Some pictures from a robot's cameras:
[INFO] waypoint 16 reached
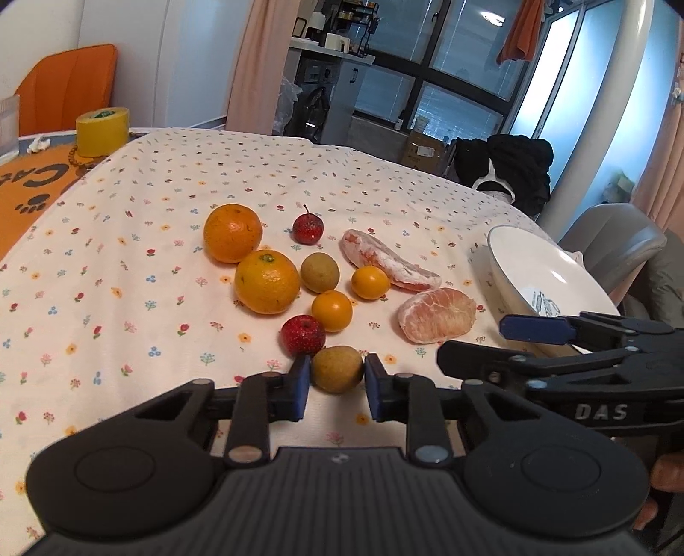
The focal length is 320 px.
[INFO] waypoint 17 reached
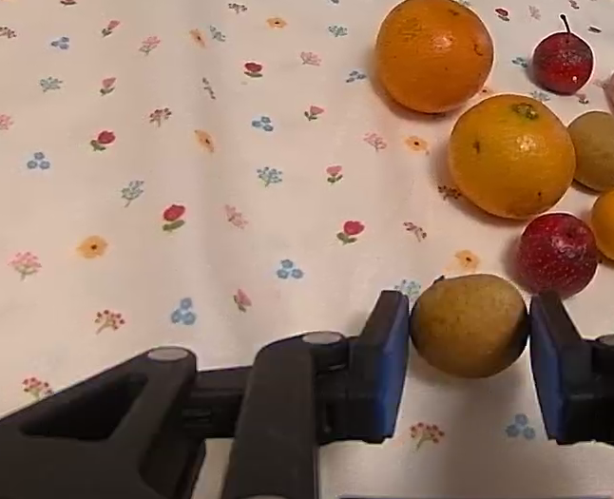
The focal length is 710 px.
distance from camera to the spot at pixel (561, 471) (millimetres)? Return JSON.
{"value_mm": 160}
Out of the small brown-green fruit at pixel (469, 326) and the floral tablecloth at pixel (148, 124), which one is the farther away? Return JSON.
{"value": "floral tablecloth"}
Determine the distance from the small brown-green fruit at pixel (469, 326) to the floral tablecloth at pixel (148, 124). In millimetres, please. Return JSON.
{"value_mm": 115}
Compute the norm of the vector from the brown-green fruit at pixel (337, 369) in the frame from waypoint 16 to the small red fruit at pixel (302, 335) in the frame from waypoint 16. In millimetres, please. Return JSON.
{"value_mm": 29}
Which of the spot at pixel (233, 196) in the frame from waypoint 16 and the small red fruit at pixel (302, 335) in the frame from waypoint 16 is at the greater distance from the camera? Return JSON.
{"value": "spot at pixel (233, 196) in the frame from waypoint 16"}
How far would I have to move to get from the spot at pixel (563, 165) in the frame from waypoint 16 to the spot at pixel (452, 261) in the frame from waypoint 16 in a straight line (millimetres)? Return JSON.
{"value_mm": 1267}
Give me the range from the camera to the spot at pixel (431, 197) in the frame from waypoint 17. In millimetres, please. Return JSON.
{"value_mm": 219}
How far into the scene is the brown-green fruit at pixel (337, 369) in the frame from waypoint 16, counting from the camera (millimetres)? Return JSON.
{"value_mm": 148}
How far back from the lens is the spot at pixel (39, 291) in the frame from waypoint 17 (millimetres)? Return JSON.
{"value_mm": 173}
